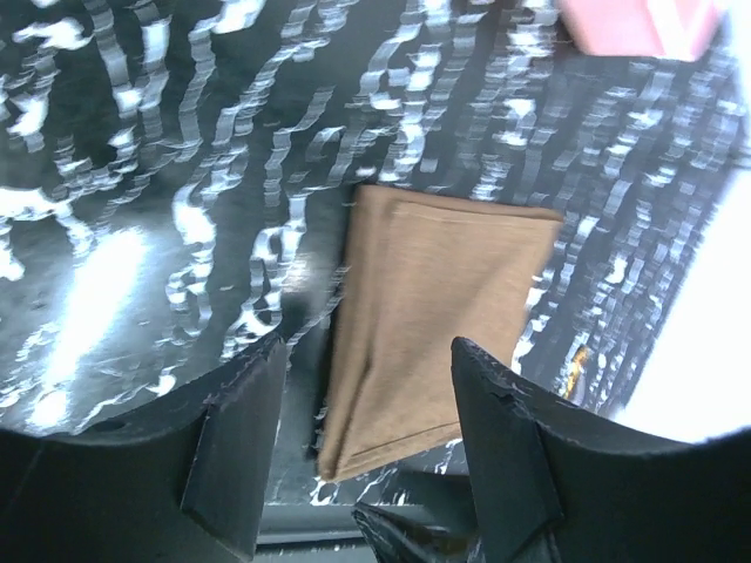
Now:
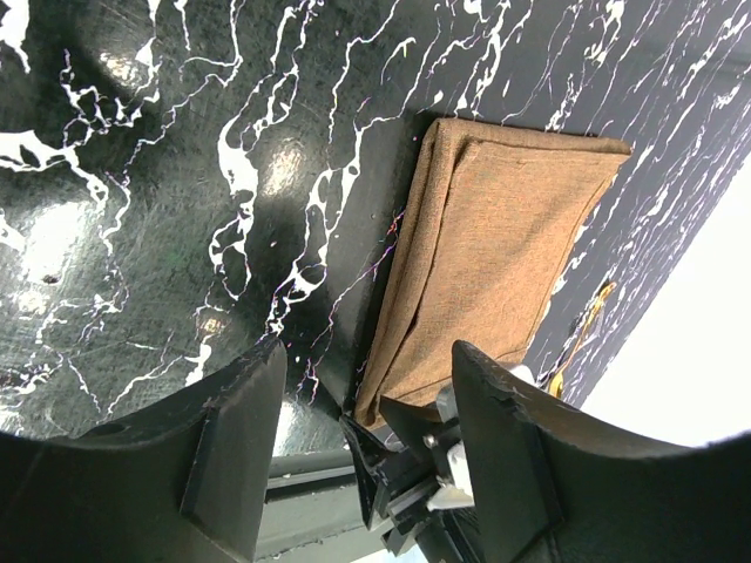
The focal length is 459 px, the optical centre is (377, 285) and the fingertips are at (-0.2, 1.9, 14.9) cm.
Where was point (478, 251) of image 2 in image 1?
[425, 303]
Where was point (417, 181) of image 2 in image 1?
[353, 237]
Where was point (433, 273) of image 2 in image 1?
[382, 321]
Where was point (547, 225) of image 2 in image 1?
[493, 283]
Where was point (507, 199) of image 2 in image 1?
[445, 257]
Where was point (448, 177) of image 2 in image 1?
[380, 232]
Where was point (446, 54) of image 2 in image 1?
[373, 139]
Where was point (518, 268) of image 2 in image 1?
[470, 323]
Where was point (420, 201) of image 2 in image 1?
[359, 254]
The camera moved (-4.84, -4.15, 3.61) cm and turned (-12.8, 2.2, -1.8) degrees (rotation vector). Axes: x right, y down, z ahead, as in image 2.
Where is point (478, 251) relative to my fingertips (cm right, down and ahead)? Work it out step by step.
In image 1: (425, 303)
Lens distortion: small
Corrected for the turn = (425, 303) rotated by (12.8, -2.2, 1.8) degrees = (409, 201)
Shift in x = 409 - 478 = -69 px
Pixels from centre = 409 - 377 = 32 px
Depth = (focal length * move right - pixels from centre * move ahead) / shift = (459 * (-4.84) - 32 * 3.61) / (-69) = (-2221.56 - 115.52) / (-69) = -2337.08 / (-69) = 33.9 cm
Right of the camera = (x - centre x) * depth / focal length = (478 - 377) * 33.9 / 459 = 7.5 cm
Down from the camera = (y - centre y) * depth / focal length = (251 - 285) * 33.9 / 459 = -2.5 cm
Offset = (right, down, depth) - fingertips = (7.5, -2.5, 33.9) - (-0.2, 1.9, 14.9) = (7.7, -4.4, 19.0) cm
Between the fingers? no
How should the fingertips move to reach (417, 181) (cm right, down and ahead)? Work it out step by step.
In image 1: (353, 237)
Lens distortion: small
Corrected for the turn = (353, 237) rotated by (12.8, -2.2, 1.8) degrees = (337, 128)
Shift in x = 337 - 417 = -80 px
Pixels from centre = 337 - 377 = -40 px
Depth = (focal length * move right - pixels from centre * move ahead) / shift = (459 * (-4.84) - (-40) * 3.61) / (-80) = (-2221.56 - (-144.4)) / (-80) = -2077.16 / (-80) = 26.0 cm
Right of the camera = (x - centre x) * depth / focal length = (417 - 377) * 26.0 / 459 = 2.3 cm
Down from the camera = (y - centre y) * depth / focal length = (181 - 285) * 26.0 / 459 = -5.9 cm
Offset = (right, down, depth) - fingertips = (2.3, -5.9, 26.0) - (-0.2, 1.9, 14.9) = (2.5, -7.8, 11.1) cm
Between the fingers? no
